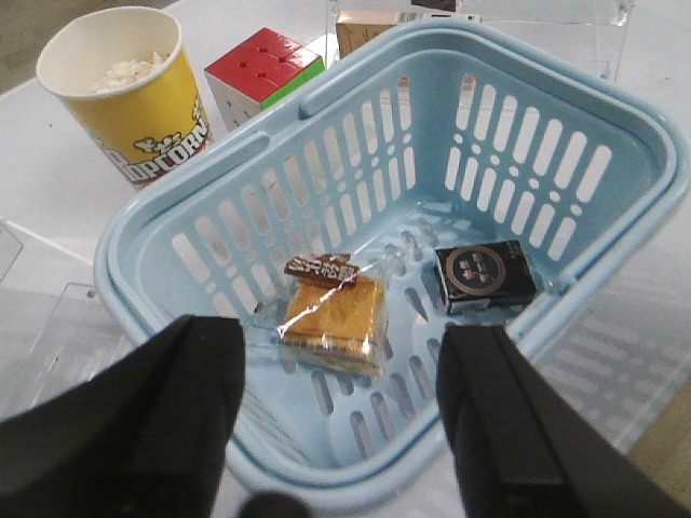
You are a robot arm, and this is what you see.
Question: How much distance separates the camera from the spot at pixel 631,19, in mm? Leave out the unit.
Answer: 660

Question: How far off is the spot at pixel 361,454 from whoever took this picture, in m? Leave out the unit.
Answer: 0.397

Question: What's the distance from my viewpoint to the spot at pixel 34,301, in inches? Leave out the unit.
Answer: 20.3

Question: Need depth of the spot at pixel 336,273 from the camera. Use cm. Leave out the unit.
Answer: 42.0

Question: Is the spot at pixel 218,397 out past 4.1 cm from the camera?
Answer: Yes.

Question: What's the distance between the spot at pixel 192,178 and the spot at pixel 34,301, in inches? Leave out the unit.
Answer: 11.6

